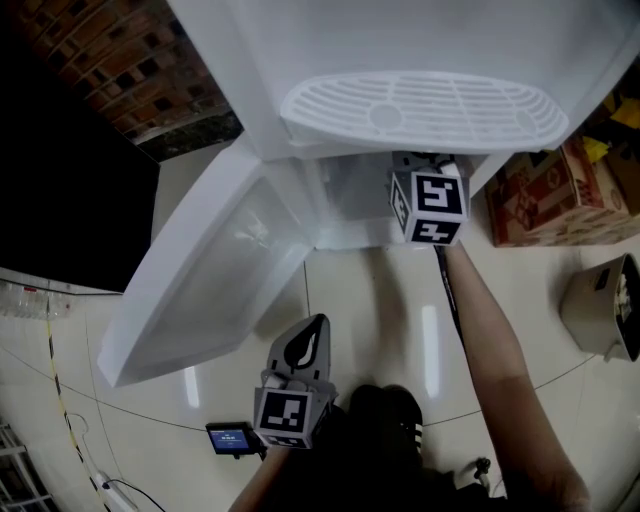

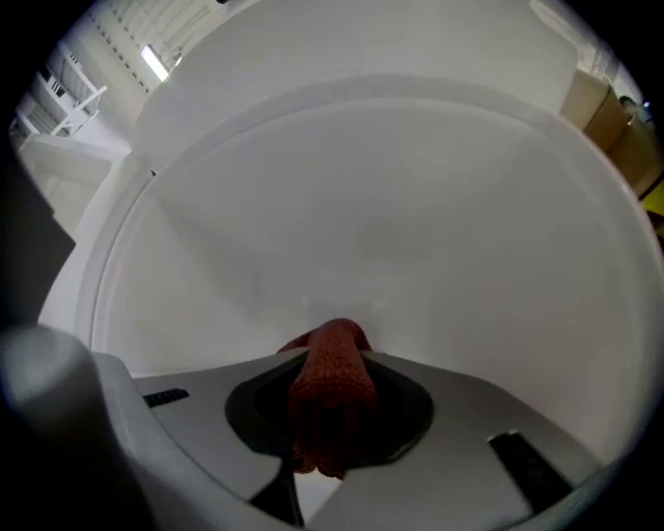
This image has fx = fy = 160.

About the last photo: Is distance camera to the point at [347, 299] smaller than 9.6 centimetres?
no
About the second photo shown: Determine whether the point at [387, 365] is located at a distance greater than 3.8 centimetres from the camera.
yes
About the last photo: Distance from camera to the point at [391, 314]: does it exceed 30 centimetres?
no
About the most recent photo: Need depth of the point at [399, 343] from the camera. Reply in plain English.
14.4 centimetres from the camera.
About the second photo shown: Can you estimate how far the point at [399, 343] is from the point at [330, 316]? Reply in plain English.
Just about 7.8 centimetres.
